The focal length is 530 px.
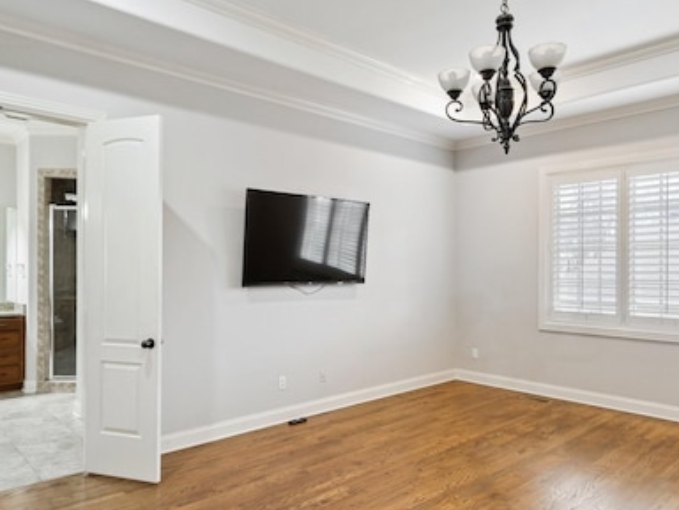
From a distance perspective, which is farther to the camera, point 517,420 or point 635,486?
point 517,420

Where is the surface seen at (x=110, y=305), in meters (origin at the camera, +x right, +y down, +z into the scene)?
(-1.59, 0.35, 3.72)

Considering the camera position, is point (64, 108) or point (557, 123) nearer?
point (64, 108)

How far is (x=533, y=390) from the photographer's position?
19.1 ft

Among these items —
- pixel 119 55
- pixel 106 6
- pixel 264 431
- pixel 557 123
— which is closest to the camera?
pixel 106 6

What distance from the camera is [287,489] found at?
341 centimetres

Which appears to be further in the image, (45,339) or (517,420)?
(45,339)

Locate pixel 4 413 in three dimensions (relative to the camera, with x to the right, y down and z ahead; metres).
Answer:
(-3.33, 1.58, 5.32)

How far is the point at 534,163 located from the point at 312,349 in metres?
3.21

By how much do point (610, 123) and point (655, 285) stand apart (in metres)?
1.69

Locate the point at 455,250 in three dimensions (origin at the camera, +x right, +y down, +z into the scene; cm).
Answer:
(146, -5, 662)

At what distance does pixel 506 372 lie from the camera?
607 cm

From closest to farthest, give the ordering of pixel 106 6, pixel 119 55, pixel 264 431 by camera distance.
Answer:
pixel 106 6 → pixel 119 55 → pixel 264 431

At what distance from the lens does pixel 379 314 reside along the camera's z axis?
5784mm

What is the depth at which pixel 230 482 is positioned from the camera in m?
3.53

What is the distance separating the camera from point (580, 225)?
5.50 metres

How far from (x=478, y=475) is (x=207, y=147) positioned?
325 centimetres

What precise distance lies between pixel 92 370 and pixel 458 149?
4819 mm

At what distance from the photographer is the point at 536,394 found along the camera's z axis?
5764 millimetres

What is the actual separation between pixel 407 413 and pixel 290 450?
57.0 inches

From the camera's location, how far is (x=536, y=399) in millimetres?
5593

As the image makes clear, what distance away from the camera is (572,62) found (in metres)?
4.78

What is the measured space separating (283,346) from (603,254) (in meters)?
3.37
